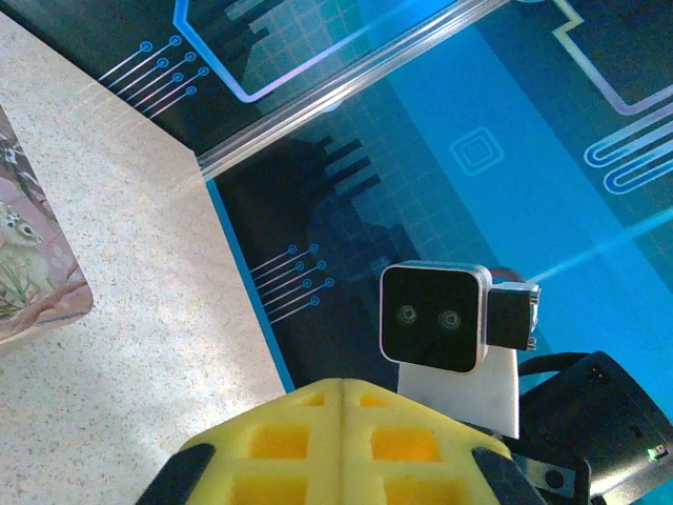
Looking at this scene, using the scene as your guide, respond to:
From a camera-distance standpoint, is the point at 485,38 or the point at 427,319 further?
the point at 485,38

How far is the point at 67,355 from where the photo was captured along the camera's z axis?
0.327 meters

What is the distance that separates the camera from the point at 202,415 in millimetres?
443

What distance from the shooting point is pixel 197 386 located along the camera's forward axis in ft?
1.510

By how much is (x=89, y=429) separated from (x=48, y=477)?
4.5 cm

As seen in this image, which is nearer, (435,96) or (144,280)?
(144,280)

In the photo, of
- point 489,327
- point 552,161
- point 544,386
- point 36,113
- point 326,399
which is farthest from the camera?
point 552,161

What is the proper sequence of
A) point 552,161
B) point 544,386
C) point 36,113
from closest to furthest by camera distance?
point 544,386 < point 36,113 < point 552,161

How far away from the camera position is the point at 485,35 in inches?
30.25

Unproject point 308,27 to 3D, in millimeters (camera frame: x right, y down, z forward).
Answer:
(-47, -380, 690)

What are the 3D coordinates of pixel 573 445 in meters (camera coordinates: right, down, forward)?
(0.113, 0.092, 0.193)

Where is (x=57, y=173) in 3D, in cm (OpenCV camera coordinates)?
(-28.9, -8.2, 42.0)

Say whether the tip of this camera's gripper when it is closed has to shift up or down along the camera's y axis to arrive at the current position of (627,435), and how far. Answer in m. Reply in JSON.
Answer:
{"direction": "down", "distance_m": 0.050}

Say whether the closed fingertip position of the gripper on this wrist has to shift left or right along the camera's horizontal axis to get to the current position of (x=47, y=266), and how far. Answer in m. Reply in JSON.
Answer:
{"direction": "left", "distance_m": 0.174}

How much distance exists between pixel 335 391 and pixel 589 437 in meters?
0.173

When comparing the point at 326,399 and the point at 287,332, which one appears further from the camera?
the point at 287,332

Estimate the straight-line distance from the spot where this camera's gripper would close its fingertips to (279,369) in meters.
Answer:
0.647

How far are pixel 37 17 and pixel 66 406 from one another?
483 mm

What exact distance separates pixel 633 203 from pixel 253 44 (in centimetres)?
66.5

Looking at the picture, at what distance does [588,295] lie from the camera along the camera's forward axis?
63.3cm

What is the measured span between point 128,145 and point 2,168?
0.369 m

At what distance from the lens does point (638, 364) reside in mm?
594

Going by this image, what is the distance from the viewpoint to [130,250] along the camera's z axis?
0.470 meters

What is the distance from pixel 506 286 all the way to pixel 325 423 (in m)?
0.114

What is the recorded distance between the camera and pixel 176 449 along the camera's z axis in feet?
1.257

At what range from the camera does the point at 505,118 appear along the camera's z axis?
0.728m

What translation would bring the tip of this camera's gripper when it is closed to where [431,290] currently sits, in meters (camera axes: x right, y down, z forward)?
(0.036, -0.019, 0.065)
